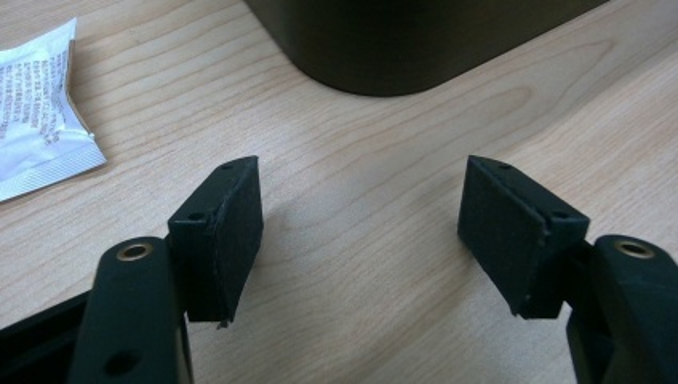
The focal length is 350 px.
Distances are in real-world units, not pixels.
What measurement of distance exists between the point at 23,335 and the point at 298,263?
0.059m

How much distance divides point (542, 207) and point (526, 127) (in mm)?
66

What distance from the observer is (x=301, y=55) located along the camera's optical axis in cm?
12.3

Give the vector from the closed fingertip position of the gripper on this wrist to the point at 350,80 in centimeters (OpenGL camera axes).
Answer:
(-0.6, 4.1, -0.9)

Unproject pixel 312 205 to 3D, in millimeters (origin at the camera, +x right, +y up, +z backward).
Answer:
(-8, -4, -108)

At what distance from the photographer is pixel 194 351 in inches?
3.52

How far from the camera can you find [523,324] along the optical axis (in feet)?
0.308

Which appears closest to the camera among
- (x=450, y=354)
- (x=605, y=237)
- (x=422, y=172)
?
(x=605, y=237)

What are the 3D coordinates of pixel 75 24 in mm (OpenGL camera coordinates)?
(-99, 63, -130)

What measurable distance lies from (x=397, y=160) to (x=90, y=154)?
0.327ft

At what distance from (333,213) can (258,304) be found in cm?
3.4

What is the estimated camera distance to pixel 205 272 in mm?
67

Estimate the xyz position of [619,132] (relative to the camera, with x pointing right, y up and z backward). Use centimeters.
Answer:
(10.0, 2.2, -12.3)

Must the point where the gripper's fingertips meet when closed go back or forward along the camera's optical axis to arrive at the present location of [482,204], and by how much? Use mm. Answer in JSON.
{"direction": "back", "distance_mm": 26}

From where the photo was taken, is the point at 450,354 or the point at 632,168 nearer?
the point at 450,354

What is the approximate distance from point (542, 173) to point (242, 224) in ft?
0.320

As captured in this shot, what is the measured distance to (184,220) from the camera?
65mm

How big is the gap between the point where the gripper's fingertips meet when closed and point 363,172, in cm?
0.9

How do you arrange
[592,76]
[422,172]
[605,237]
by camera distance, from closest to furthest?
[605,237] < [422,172] < [592,76]

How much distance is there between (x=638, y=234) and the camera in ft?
0.348

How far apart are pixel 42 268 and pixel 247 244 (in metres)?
0.066

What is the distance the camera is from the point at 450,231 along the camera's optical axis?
105 mm

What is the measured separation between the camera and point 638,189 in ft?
0.371

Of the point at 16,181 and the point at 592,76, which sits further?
the point at 592,76

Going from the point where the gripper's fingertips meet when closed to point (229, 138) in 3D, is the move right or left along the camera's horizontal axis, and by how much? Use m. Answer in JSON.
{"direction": "left", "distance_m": 0.047}

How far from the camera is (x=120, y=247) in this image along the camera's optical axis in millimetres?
66
